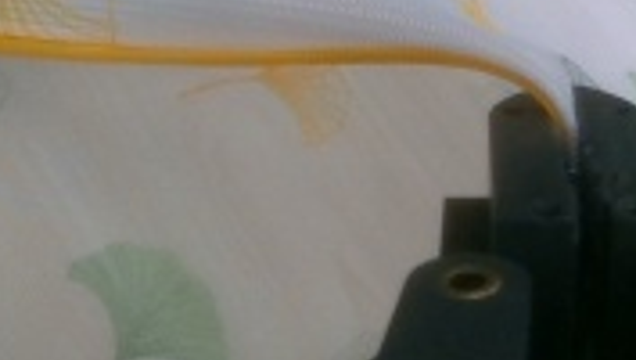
(1) How far away does the spot at (80, 297) sit from the point where this was shot? Reply in plain English.
Solution: The z-distance from the camera to the spot at (80, 297) is 0.255 m.
(2) Estimate how far the spot at (80, 297) lies from the spot at (497, 307) in the physical scene. Reply in plain English.
Solution: Measured point to point, the spot at (497, 307) and the spot at (80, 297) are 0.207 m apart.
(3) Work out how far the spot at (497, 307) is from the camera's viewpoint. Reply in plain English.
Solution: The z-distance from the camera to the spot at (497, 307) is 0.067 m.
(4) If I'm looking through this camera, how far away is the spot at (404, 131)? Reply in plain English.
Solution: The image puts the spot at (404, 131) at a depth of 0.303 m.
(5) What's the range from the camera to the spot at (109, 297)? Reply in plain English.
Solution: From the lens, the spot at (109, 297) is about 0.257 m away.
(6) What's the range from the camera to the spot at (375, 113)? Reply in plain English.
Solution: In camera coordinates, the spot at (375, 113) has a depth of 0.302 m.
(7) Depth reading at the spot at (282, 163)? Reply in plain English.
Solution: Relative to the camera, the spot at (282, 163) sits at a depth of 0.286 m.
